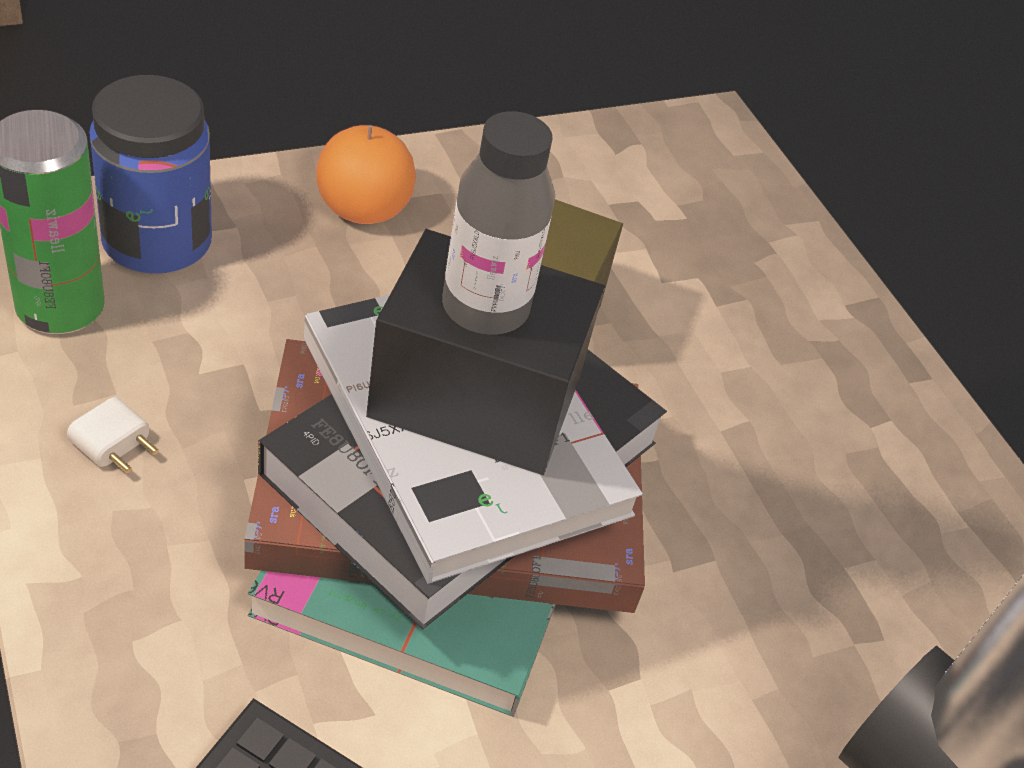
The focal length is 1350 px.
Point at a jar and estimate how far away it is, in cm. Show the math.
Location: (152, 173)
Edge pixels: (148, 75), (153, 272)
Span in pixels = √((153 − 148)² + (272 − 75)²) = 197 px
Physical span ≈ 12.2 cm
Depth = focal length × physical span ÷ span in pixels = 1350 × 12.2 ÷ 197 = 83.6 cm
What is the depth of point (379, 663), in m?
0.704
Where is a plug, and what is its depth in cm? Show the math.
Location: (110, 433)
Edge pixels: (93, 461), (136, 414)
Span in pixels = √((136 − 93)² + (461 − 414)²) = 64 px
Physical span ≈ 3.6 cm
Depth = focal length × physical span ÷ span in pixels = 1350 × 3.6 ÷ 64 = 75.9 cm
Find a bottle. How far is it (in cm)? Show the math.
Location: (500, 226)
Edge pixels: (454, 215), (547, 230)
Span in pixels = √((547 − 454)² + (230 − 215)²) = 94 px
Physical span ≈ 4.2 cm
Depth = focal length × physical span ÷ span in pixels = 1350 × 4.2 ÷ 94 = 60.3 cm
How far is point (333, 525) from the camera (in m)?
0.685
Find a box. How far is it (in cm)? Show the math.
Location: (480, 372)
Edge pixels: (378, 316), (578, 381)
Span in pixels = √((578 − 378)² + (381 − 316)²) = 210 px
Physical span ≈ 10.0 cm
Depth = focal length × physical span ÷ span in pixels = 1350 × 10.0 ÷ 210 = 64.3 cm
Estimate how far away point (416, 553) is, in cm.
65.4
